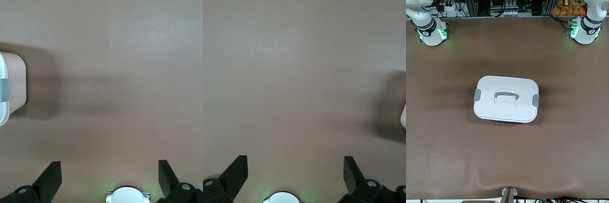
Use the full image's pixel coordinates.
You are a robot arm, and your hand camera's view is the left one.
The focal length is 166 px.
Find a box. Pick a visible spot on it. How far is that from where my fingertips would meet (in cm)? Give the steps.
Where the fingertips would meet: pixel (110, 163), depth ~ 16.4 cm
Box: pixel (2, 91), depth ~ 44.0 cm
Ahead = object depth - fingertip depth = 44.0 - 16.4 = 27.6 cm
Right of the fingertips ~ -30.7 cm
Down from the fingertips ~ -9.1 cm
Distance = sqrt(ahead**2 + right**2 + down**2) = sqrt(27.6**2 + (-30.7)**2 + (-9.1)**2) = 42.3 cm
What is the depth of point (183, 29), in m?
0.512
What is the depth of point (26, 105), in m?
0.624
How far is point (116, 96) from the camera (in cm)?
58.9
